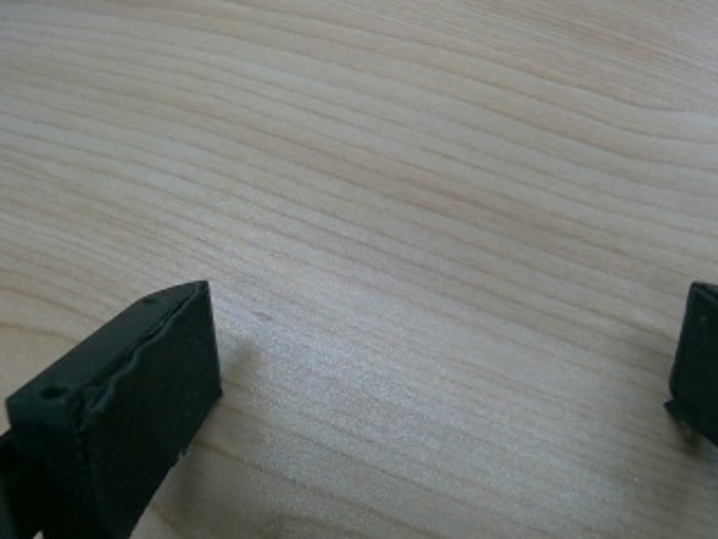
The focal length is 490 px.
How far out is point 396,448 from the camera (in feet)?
0.296

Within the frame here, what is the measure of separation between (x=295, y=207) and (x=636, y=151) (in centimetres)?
8.6

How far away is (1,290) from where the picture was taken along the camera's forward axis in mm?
113

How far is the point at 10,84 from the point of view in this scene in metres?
0.144

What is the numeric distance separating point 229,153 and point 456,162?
0.187ft

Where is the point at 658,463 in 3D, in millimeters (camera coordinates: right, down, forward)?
(55, 36, 85)

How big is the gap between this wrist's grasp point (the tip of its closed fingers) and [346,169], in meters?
0.039

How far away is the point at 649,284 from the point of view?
101mm

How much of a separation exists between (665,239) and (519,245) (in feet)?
0.110

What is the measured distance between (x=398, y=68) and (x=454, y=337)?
0.080 metres

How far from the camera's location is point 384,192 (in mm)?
117

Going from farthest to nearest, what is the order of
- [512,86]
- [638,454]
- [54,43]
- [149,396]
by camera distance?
[54,43], [512,86], [638,454], [149,396]

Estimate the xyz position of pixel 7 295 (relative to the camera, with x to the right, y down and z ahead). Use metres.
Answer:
(-0.076, 0.006, 0.113)

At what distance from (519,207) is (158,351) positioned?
83mm

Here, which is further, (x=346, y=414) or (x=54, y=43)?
(x=54, y=43)

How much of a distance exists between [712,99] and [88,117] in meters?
0.168

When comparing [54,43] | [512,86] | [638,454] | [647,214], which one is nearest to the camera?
[638,454]

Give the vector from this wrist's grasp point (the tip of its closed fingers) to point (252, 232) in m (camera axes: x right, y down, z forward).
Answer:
(-0.043, -0.015, 0.004)

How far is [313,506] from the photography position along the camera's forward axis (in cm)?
8.7

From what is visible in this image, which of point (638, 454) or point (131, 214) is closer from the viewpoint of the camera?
point (638, 454)

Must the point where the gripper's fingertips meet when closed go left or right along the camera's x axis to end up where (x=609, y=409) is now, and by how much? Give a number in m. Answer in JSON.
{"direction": "right", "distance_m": 0.029}

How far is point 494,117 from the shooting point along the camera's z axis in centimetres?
12.5

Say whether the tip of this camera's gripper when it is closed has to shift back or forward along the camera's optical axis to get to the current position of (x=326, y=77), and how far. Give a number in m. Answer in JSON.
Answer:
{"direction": "forward", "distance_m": 0.026}

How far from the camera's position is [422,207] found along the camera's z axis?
0.375 feet

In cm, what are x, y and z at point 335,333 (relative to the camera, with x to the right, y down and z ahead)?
(-0.5, 1.3, 10.2)

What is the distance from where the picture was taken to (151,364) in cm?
6.4
